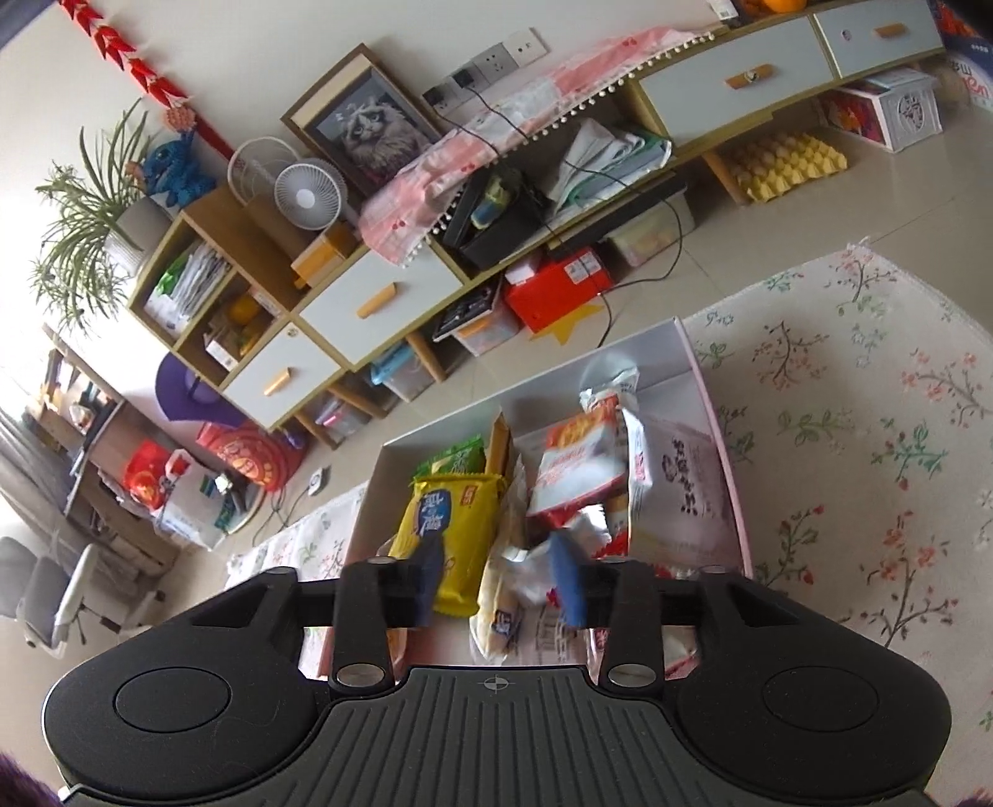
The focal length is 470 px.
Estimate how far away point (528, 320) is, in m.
1.033
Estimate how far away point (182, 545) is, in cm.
177.2
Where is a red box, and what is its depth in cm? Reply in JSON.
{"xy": [559, 286], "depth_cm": 97.1}
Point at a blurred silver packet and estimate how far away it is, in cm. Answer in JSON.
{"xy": [528, 568], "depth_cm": 21.2}
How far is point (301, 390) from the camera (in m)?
1.164
